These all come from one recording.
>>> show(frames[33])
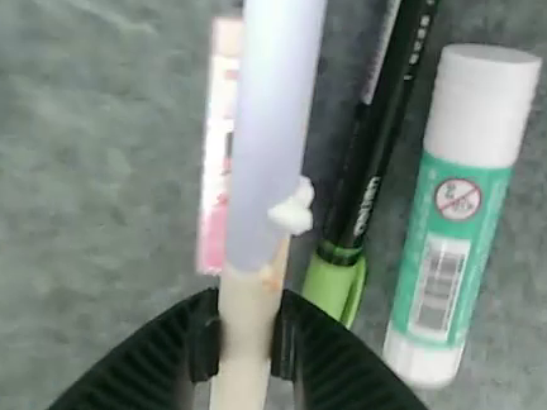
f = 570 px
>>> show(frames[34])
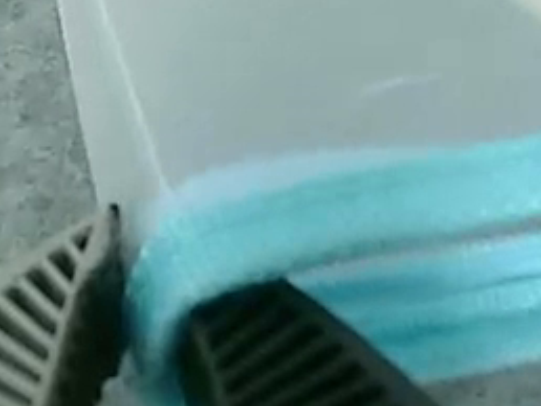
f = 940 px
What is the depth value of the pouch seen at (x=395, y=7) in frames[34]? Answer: about 19.7 cm
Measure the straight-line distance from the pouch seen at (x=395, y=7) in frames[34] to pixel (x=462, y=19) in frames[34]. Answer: about 1.4 cm
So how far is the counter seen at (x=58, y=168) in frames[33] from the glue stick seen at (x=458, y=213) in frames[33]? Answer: about 9.9 cm
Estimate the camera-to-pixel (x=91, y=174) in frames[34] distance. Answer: about 19.0 cm
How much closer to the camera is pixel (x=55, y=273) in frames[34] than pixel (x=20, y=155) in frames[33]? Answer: 3.0 cm
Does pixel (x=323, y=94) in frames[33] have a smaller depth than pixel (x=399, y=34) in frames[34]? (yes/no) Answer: yes
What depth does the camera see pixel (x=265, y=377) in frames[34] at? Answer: about 10.3 cm
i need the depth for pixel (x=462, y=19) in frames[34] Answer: about 19.6 cm
